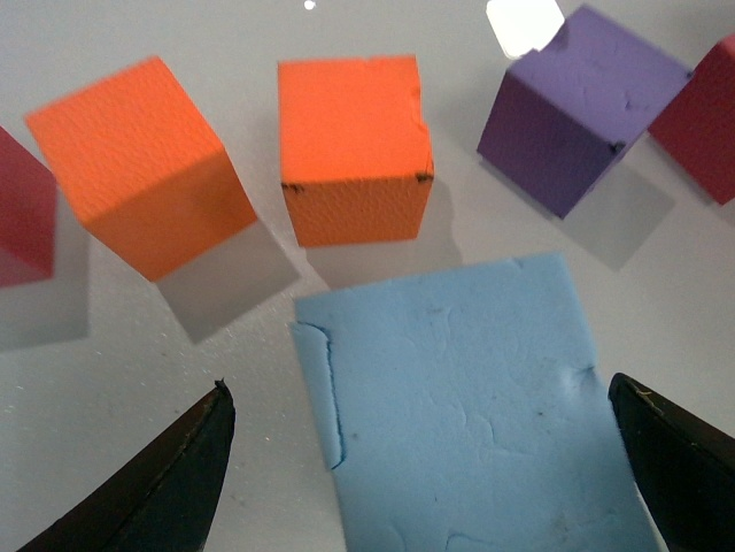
What's the along-axis gap between the gripper tips and the purple cube near (575,102)? -> 4.7 inches
Is the robot's tool lined up with the purple cube near (575,102), allowing 2 inches of error? -> no
